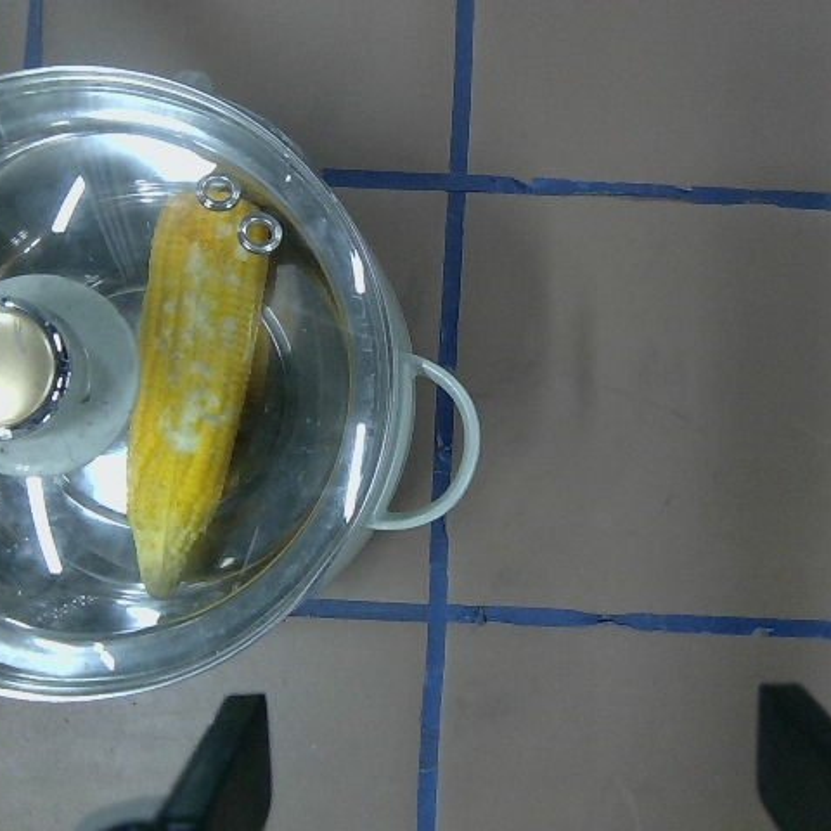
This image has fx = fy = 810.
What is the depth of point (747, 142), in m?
0.44
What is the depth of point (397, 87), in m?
0.44
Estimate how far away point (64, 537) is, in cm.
38.2
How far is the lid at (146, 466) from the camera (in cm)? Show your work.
Physical size ≈ 23.8 cm
Endpoints: (146, 77), (146, 688)
Size in the image = 688 - 77 = 611 px
Depth = focal length · physical size / size in the image = 810 · 23.8 / 611 = 31.6 cm
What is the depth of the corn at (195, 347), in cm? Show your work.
Physical size ≈ 17.1 cm
Endpoints: (159, 597), (216, 211)
Size in the image = √((216 - 159)² + (597 - 211)²) = 390 px
Depth = focal length · physical size / size in the image = 810 · 17.1 / 390 = 35.5 cm
